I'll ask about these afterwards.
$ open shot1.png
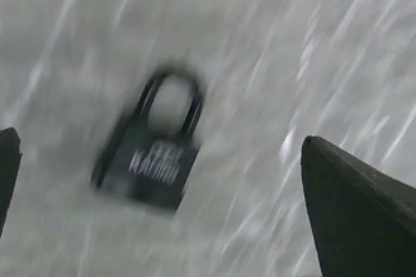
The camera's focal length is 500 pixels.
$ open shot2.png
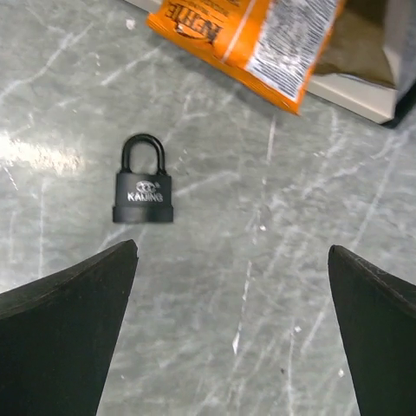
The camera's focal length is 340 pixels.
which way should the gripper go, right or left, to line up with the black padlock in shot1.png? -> Left
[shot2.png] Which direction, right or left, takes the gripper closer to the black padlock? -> Left
